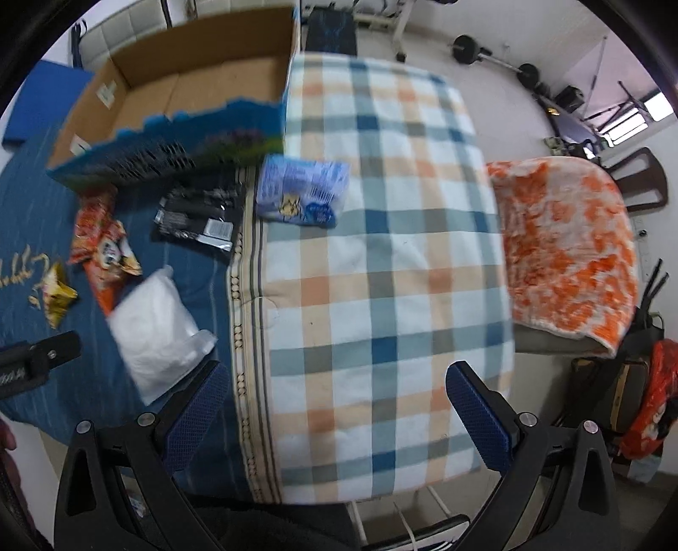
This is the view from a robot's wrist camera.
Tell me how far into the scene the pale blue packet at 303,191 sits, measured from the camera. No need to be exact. 28 cm
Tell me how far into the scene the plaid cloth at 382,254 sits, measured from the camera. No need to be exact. 30 cm
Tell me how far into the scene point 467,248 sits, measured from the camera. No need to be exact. 32 cm
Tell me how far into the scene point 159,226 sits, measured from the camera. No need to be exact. 27 cm
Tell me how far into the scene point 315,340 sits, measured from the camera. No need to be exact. 28 cm
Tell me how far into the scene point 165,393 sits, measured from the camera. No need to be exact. 24 cm
